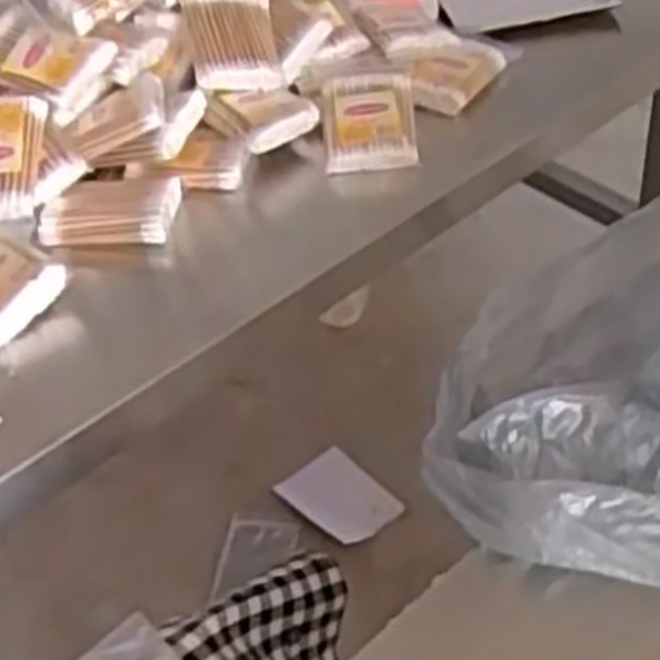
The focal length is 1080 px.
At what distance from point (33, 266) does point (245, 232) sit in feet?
0.43

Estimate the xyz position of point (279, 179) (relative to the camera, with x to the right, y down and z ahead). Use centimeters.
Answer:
(-3.2, -9.8, 70.3)

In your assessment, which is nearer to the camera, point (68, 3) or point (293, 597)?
point (293, 597)

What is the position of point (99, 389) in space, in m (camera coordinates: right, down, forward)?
(-0.115, 0.029, 0.564)

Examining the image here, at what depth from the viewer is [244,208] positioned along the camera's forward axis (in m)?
0.68

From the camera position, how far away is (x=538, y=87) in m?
0.75

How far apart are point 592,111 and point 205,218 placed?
11.00 inches

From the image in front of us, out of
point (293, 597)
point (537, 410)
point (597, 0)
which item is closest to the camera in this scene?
point (537, 410)

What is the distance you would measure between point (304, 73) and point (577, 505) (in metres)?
0.39

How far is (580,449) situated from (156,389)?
219 millimetres

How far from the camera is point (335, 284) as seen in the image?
24.21 inches

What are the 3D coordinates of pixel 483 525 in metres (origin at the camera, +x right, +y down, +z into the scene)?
(0.064, 0.080, 0.450)

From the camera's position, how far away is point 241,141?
670mm

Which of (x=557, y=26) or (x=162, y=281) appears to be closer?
(x=162, y=281)

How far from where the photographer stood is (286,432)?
1.16 metres

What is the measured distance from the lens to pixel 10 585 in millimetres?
1052

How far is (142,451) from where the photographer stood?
1145 mm

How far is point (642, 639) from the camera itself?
42.5 centimetres

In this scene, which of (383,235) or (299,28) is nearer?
(383,235)

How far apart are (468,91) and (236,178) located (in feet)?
0.56

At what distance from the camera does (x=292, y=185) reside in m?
0.70

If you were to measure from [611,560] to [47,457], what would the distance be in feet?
0.89

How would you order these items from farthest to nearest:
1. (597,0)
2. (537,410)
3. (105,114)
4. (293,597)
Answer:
1. (597,0)
2. (105,114)
3. (293,597)
4. (537,410)
